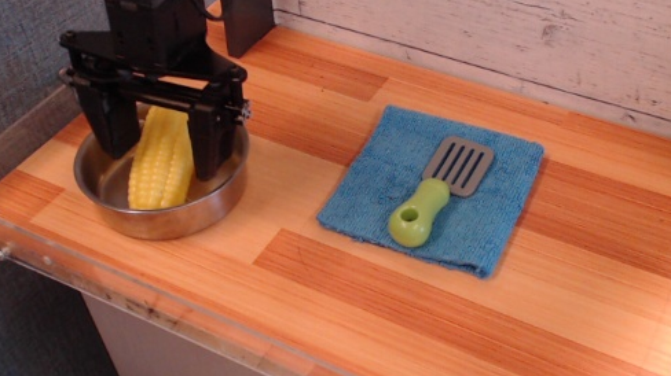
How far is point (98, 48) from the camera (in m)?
0.424
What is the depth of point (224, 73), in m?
0.411
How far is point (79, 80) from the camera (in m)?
0.430
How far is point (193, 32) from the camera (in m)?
0.431
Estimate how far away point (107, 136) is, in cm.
45.0
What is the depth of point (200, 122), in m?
0.422
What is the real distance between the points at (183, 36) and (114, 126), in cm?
7.0
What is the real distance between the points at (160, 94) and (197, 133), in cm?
2.9
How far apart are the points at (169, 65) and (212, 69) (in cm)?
2.2
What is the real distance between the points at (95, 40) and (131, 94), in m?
0.032
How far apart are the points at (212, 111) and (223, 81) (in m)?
0.019
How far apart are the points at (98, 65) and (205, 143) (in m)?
0.070
